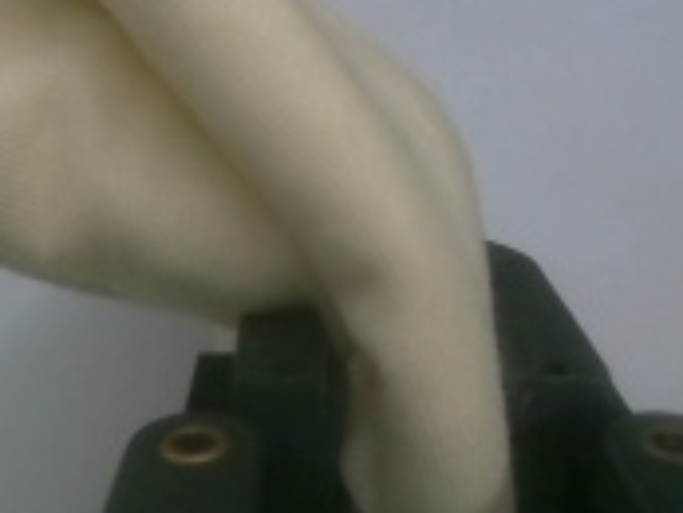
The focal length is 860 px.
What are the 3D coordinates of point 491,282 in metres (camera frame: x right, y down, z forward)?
(0.017, 0.003, 0.098)

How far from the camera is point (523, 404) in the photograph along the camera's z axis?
8.0 centimetres

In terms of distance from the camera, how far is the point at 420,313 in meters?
0.080

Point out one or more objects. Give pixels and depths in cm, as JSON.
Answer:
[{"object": "cream-coloured soft cloth", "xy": [120, 120], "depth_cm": 8.7}]

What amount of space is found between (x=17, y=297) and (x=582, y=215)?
198 mm

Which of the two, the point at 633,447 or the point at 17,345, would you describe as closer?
the point at 633,447

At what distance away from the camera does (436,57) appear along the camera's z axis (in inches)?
13.67

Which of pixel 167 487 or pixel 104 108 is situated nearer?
pixel 167 487

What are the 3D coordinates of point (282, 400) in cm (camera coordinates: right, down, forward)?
(-0.5, 1.3, 7.8)

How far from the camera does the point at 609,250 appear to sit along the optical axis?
1.016 feet

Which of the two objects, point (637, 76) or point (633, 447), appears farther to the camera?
point (637, 76)

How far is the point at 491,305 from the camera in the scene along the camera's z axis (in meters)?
0.093

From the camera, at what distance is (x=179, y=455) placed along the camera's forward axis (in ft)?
0.231

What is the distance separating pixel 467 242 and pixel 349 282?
16mm

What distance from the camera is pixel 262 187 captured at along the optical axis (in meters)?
0.082

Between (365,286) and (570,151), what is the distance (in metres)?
0.273

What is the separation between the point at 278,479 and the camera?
0.078m

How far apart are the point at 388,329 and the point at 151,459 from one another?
0.081 feet
